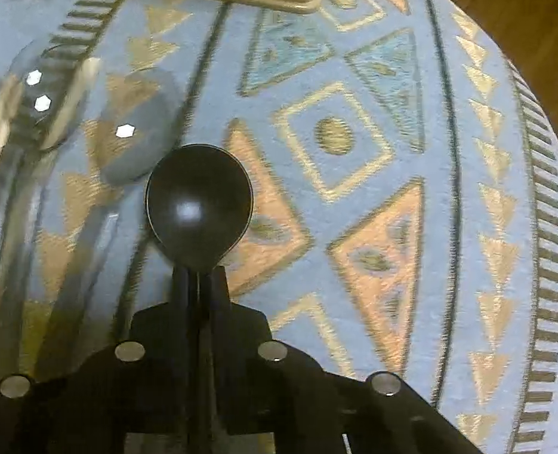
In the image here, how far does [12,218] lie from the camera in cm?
12.3

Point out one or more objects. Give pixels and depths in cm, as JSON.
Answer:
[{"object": "black plastic spoon", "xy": [199, 204], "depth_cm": 12.0}]

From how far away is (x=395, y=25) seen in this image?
192mm

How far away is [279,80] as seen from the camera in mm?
164

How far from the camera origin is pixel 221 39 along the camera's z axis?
0.547 feet

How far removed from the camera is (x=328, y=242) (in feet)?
0.477

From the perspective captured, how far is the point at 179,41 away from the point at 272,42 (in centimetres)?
4.7

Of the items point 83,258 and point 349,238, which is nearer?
point 83,258

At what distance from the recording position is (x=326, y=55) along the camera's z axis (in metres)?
0.174

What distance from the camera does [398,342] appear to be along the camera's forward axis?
13.9 cm

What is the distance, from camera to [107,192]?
0.134 meters

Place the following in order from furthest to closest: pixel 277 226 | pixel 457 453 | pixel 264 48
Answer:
pixel 264 48
pixel 277 226
pixel 457 453

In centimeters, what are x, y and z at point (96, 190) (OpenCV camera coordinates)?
(-7.2, -1.4, 13.4)

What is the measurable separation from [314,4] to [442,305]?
16.8 cm

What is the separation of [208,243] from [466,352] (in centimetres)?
12.3

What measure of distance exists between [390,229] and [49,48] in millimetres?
192

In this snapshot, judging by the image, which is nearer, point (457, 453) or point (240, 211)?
point (457, 453)

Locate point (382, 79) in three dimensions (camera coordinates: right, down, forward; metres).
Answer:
(0.057, -0.074, 0.176)
